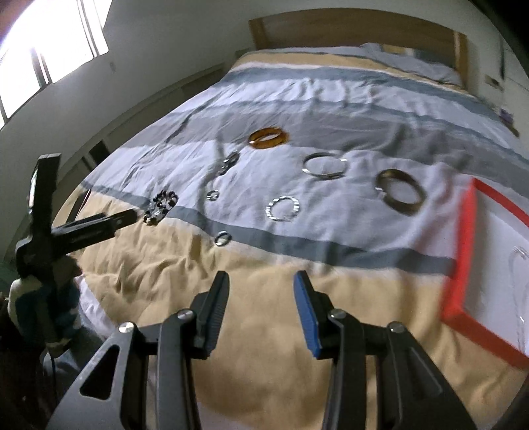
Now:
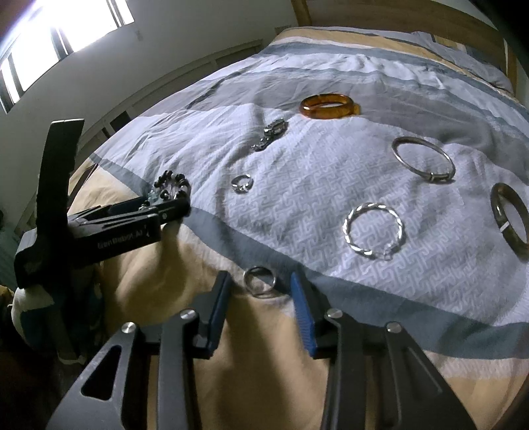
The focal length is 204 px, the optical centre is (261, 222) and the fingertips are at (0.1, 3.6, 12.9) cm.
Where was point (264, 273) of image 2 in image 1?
[224, 234]
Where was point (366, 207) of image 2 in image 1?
[280, 198]
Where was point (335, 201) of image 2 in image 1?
[263, 198]
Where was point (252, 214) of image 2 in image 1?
[219, 210]
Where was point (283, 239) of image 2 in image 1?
[236, 219]
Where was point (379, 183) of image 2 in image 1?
[288, 185]
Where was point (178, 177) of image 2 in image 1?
[170, 193]
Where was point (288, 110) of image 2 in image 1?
[240, 143]
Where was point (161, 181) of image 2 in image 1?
[158, 197]
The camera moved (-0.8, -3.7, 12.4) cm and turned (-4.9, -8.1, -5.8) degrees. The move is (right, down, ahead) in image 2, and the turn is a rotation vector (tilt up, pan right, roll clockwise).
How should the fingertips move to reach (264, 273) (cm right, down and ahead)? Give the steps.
In image 1: (224, 234)
Lens distortion: small
Without the rotation = (224, 234) rotated by (4.9, 8.1, 5.8) degrees = (253, 214)
Parallax in y = 214 - 273 = -59 px
Pixels from centre = 214 - 222 = -8 px
Depth = (focal length · move down - pixels from centre · move ahead) / parallax = (204 · (-3.7) - (-8) · 12.4) / (-59) = (-754.8 - (-99.2)) / (-59) = -655.6 / (-59) = 11.1 cm
Right of the camera = (x - centre x) · depth / focal length = (264 - 261) · 11.1 / 204 = 0.2 cm
Down from the camera = (y - centre y) · depth / focal length = (273 - 222) · 11.1 / 204 = 2.8 cm
Offset = (right, down, depth) - fingertips = (0.2, 2.8, 11.1) - (0.1, 3.6, 12.9) = (0.1, -0.8, -1.8) cm
If I closed now, would that point be between the fingertips? maybe
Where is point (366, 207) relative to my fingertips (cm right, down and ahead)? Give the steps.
In image 1: (280, 198)
Lens distortion: too large to triangulate
Depth ≈ 12.3 cm
Right of the camera ≈ 7.0 cm
Down from the camera ≈ -1.0 cm
Offset = (right, down, depth) - fingertips = (7.0, -1.0, 12.3) - (0.1, 3.6, 12.9) = (6.9, -4.6, -0.6) cm
If I closed now, would that point be between the fingertips? no
